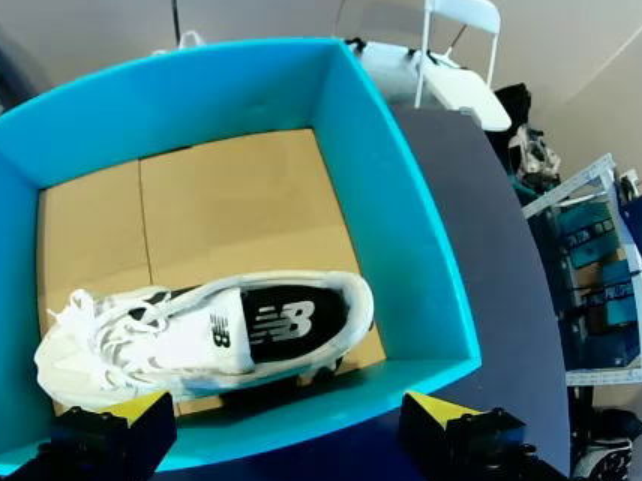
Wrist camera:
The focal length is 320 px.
Please state how far the shoebox at column 329, row 191 has to travel left/right, up/down and forward/back, in directions relative to the camera, to get to the tongue at column 204, row 339. No need to be exact.
left 10 cm, down 14 cm, back 15 cm

quick depth q: does the shoe need to go farther from the cam or closer to the cam to get to the shoebox?
farther

If the shoebox were slid to the shoe, which way would it move in the image, down or up?
down

Is the shoe narrow enough to fit between gripper fingers opened all the way to 10 cm?
yep

